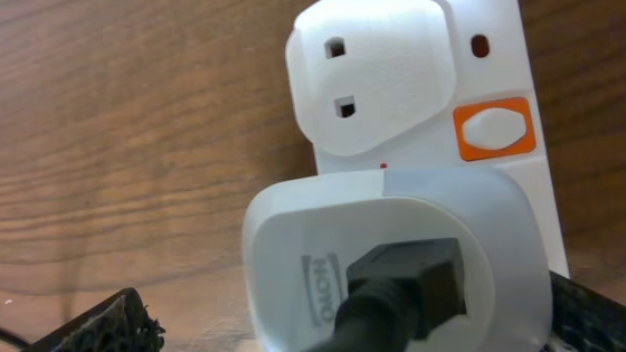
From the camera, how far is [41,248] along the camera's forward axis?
0.621ft

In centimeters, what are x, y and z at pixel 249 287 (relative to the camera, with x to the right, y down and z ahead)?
(-1.6, 2.8, 9.1)

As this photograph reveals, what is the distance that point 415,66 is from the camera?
105 mm

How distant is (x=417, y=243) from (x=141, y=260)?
143 millimetres

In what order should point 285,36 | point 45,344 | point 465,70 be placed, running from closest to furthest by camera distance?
point 45,344 < point 465,70 < point 285,36

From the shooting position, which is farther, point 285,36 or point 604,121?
point 285,36

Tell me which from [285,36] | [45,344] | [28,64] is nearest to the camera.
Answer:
[45,344]

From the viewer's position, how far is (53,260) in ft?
0.61

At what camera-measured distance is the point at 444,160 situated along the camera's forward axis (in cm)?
10.5

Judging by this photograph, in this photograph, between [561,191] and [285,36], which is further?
[285,36]

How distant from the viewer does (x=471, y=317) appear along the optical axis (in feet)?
0.23

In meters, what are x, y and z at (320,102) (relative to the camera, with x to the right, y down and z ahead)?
(0.002, -0.023, 0.114)

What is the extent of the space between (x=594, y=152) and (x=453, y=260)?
0.09 m

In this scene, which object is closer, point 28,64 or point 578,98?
point 578,98

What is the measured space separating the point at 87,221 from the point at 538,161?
0.635 ft

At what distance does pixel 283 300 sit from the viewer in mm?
85

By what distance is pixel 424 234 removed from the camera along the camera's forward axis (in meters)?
0.07

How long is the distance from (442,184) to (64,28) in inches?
7.90

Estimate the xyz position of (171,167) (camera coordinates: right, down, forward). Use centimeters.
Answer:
(-6.3, -0.4, 16.2)

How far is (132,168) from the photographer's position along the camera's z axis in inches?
6.68

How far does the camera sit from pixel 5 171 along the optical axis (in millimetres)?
197

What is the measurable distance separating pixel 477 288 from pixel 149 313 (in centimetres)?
14.8

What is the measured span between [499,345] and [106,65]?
0.19m
